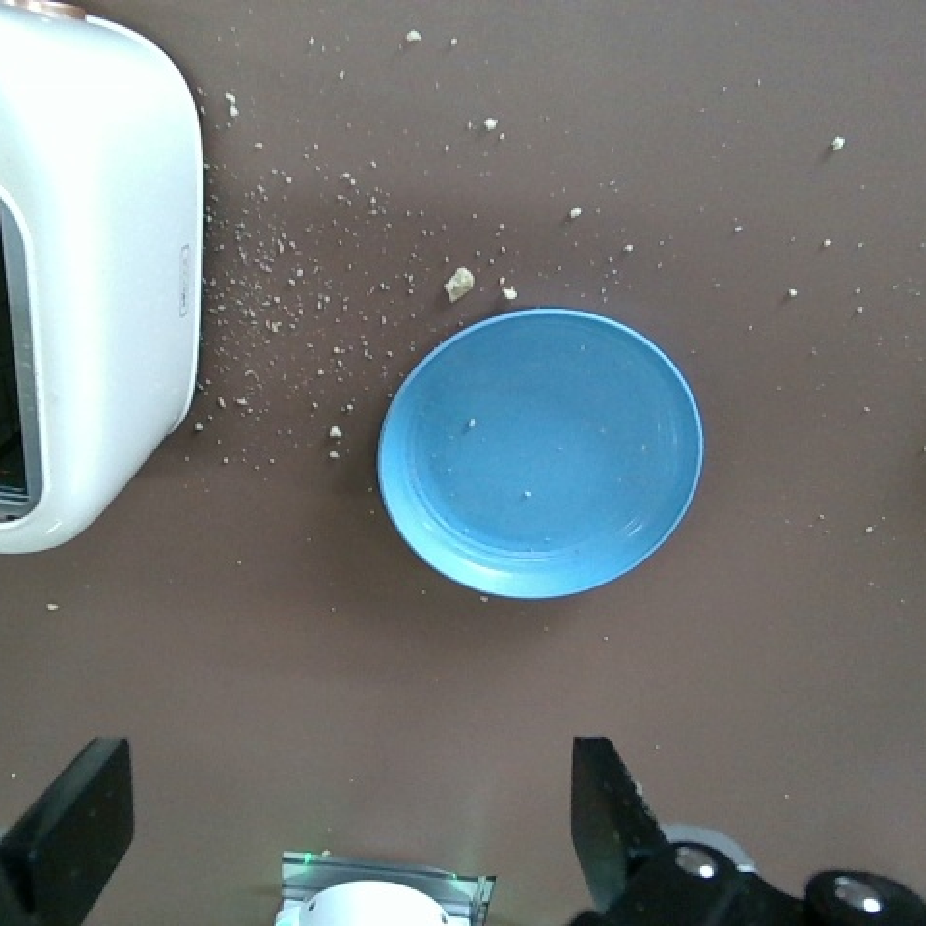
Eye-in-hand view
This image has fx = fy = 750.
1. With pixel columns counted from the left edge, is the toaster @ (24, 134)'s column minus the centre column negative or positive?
Negative.
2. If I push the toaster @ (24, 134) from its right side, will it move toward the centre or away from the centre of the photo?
Away from the centre.
